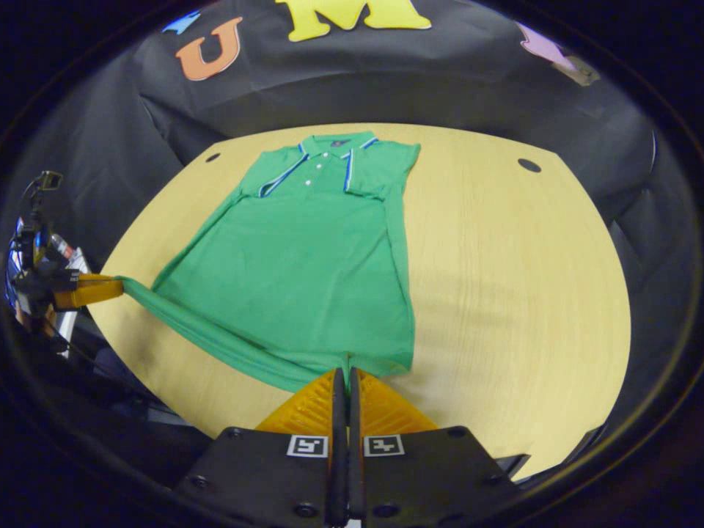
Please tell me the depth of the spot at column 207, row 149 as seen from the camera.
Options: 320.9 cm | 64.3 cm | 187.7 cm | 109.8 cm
64.3 cm
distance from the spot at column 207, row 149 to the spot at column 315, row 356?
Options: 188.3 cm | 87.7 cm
87.7 cm
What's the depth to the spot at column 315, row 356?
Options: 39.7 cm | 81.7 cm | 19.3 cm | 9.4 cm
19.3 cm
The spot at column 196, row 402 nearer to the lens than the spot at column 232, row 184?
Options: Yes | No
Yes
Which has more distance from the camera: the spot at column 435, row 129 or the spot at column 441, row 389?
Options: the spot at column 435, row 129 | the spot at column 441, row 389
the spot at column 435, row 129
